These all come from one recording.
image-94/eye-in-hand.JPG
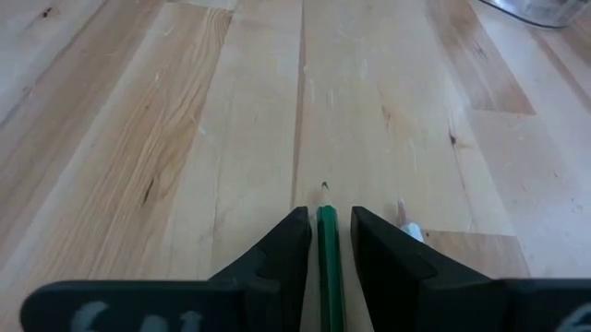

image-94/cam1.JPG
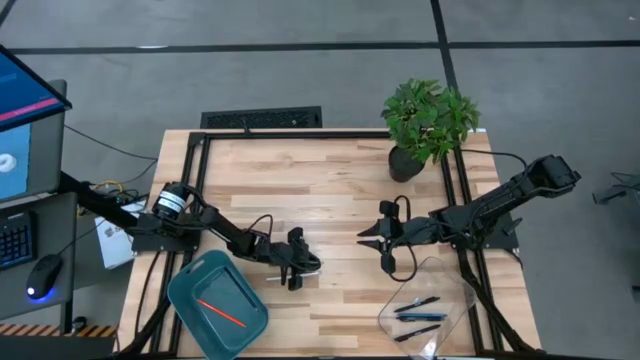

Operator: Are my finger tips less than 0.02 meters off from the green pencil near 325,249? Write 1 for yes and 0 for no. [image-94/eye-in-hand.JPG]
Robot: 0
